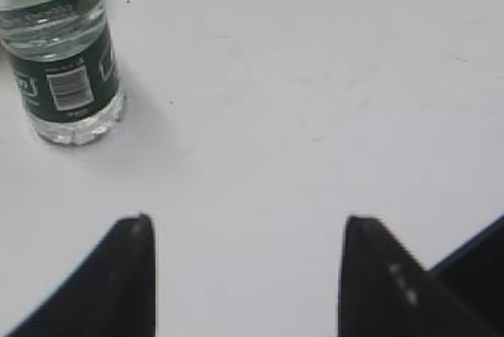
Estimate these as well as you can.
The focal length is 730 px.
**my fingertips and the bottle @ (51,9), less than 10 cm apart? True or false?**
false

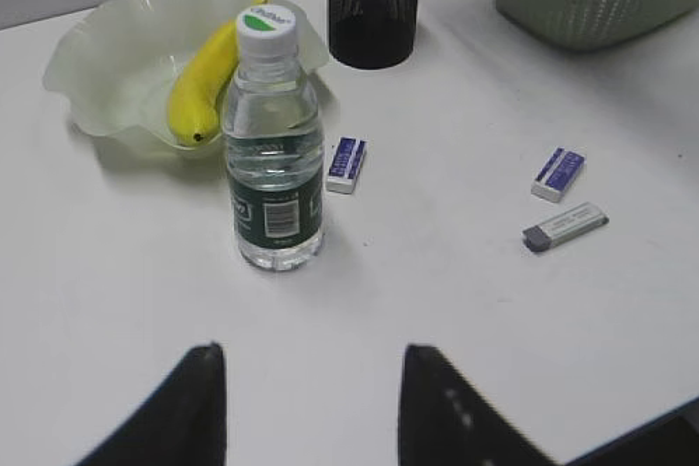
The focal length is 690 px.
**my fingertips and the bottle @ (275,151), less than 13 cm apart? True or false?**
false

